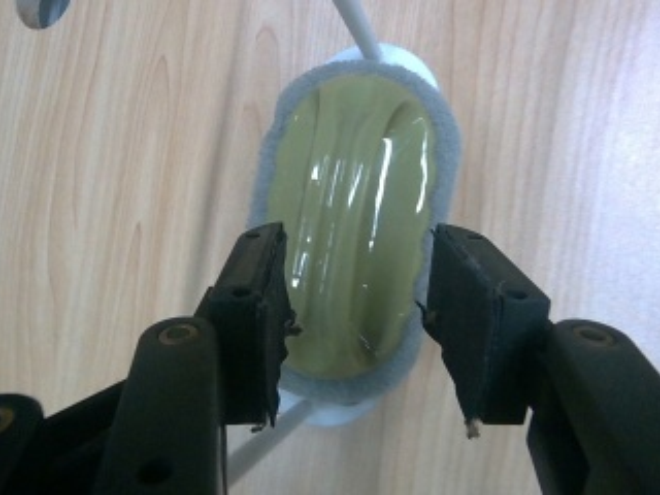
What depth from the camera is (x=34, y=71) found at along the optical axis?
28.7 centimetres

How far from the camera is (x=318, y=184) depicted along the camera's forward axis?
16.6cm

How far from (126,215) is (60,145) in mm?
70

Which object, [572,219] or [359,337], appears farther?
[572,219]

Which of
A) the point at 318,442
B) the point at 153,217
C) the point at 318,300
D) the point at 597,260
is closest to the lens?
the point at 318,300

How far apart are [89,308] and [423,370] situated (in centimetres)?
19.8

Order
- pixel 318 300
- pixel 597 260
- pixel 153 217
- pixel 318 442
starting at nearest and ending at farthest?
1. pixel 318 300
2. pixel 597 260
3. pixel 318 442
4. pixel 153 217

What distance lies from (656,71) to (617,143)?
1.28 inches

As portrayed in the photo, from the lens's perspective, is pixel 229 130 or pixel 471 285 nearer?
pixel 471 285

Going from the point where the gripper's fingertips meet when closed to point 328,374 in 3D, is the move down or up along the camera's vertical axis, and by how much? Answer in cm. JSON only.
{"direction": "down", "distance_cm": 4.0}

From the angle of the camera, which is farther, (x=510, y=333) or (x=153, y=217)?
(x=153, y=217)

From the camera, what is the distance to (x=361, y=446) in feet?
0.713

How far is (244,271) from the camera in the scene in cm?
8.8

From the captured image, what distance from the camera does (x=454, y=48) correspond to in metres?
0.211

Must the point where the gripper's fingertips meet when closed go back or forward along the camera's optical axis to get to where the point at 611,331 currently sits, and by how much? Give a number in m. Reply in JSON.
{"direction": "back", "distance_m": 0.041}

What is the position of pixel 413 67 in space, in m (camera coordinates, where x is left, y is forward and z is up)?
(-0.036, 0.196, 0.079)

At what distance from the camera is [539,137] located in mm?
200

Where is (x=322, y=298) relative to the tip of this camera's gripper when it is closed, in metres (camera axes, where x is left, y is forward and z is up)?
(0.009, 0.051, -0.011)

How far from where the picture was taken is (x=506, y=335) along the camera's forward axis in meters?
0.076

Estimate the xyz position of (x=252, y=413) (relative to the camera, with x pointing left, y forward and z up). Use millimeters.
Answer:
(14, 81, -30)

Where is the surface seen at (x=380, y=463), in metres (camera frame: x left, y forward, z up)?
(-0.024, 0.214, -0.103)

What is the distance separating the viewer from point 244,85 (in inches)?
9.50

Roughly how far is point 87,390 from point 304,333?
0.175 metres

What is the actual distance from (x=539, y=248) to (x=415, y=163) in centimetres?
7.5

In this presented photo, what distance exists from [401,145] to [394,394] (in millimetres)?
118

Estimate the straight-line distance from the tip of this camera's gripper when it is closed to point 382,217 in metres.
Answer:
0.055

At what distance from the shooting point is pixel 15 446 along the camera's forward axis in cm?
5.2
